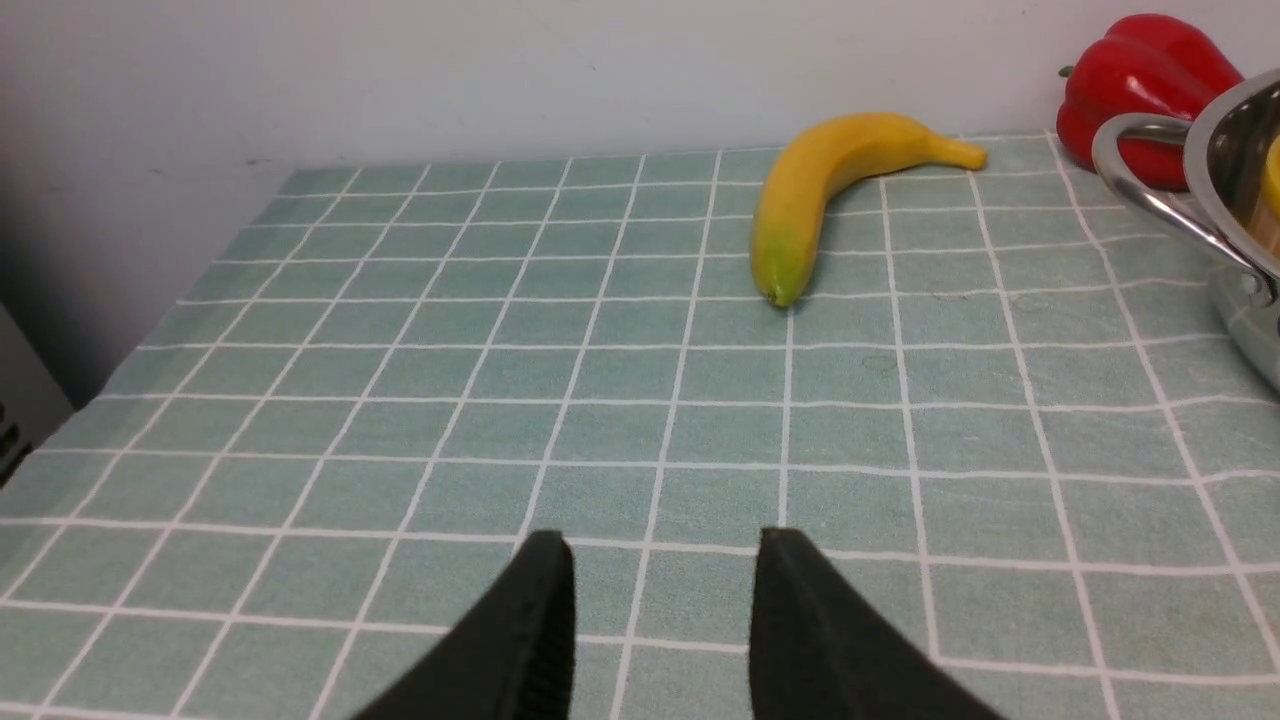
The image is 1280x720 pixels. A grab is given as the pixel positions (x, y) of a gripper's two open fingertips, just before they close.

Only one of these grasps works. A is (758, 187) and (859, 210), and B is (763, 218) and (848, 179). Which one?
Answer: A

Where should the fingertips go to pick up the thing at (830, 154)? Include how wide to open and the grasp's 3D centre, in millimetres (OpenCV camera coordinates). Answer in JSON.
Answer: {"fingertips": [[755, 183], [866, 211]], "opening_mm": 67, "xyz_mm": [87, -92, 475]}

